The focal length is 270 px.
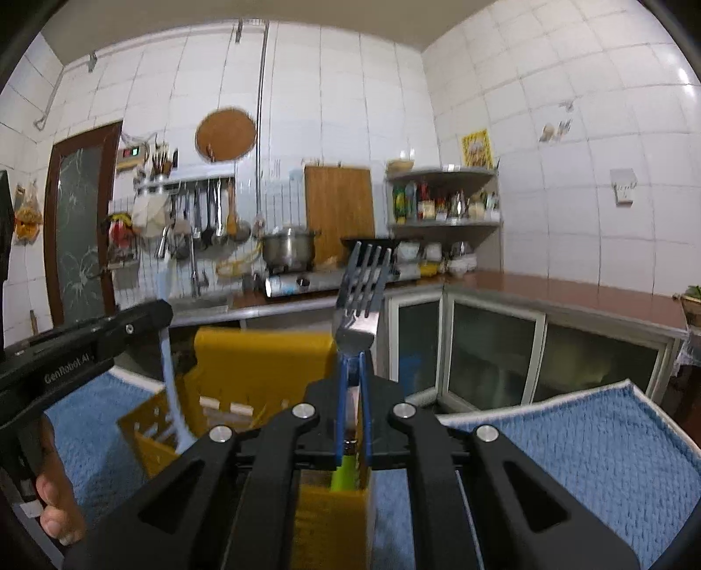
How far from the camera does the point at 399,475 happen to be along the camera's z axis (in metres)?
0.214

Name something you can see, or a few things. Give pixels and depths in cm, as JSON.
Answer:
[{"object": "fork", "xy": [362, 289], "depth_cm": 15.5}]

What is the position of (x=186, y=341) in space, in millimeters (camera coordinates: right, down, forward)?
(-629, 204, 883)

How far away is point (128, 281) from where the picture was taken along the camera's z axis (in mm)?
1135

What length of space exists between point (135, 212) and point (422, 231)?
1715mm

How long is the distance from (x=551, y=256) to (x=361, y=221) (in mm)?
1149

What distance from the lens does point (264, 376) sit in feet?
0.522

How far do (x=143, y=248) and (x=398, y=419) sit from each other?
5.273 ft

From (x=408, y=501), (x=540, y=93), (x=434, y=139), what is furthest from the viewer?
(x=434, y=139)

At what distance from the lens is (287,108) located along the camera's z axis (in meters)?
1.362

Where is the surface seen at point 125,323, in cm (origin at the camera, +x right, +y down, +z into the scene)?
(-11.7, 1.8, 10.2)

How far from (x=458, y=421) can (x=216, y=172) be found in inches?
57.17

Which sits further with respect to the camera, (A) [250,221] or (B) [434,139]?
(B) [434,139]

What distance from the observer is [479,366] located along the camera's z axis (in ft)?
3.612

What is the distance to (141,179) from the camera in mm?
1017

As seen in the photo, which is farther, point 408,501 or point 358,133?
point 358,133

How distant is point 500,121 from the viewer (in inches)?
49.80

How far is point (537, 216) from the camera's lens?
1.207 meters
